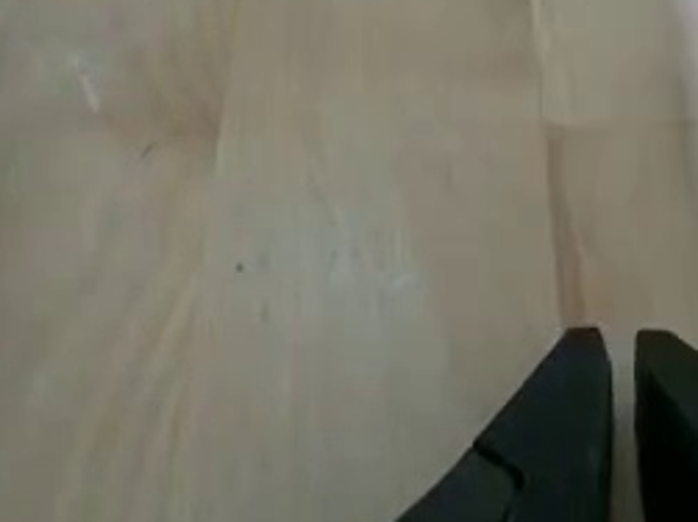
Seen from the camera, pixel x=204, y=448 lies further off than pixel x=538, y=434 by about 4 cm.
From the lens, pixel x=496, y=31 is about 13 cm away.
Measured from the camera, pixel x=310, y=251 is 13 cm away.
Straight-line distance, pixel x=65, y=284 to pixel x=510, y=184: 6 cm.
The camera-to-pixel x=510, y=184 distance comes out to 12 cm.
